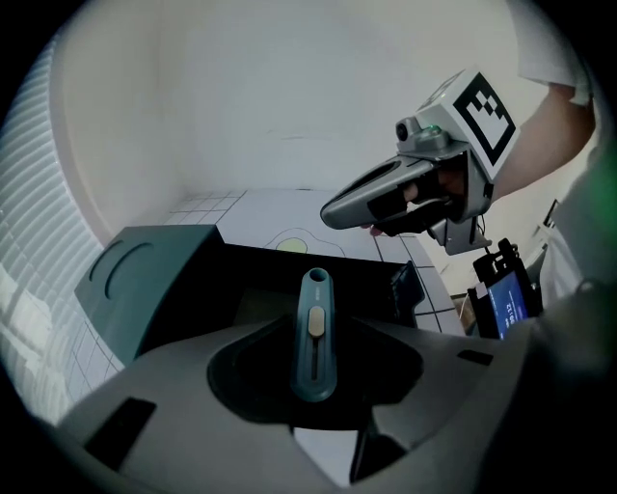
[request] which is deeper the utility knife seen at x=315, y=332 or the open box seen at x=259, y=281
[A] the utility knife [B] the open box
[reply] [B]
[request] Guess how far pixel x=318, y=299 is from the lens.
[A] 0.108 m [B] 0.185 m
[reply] [A]
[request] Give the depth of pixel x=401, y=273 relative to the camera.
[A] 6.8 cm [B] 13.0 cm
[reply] [B]
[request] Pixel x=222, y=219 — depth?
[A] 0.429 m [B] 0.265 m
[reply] [B]
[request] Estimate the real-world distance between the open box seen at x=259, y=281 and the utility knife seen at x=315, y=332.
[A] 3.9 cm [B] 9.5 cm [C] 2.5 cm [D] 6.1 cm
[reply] [B]
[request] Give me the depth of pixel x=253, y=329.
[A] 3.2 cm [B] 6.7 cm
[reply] [B]
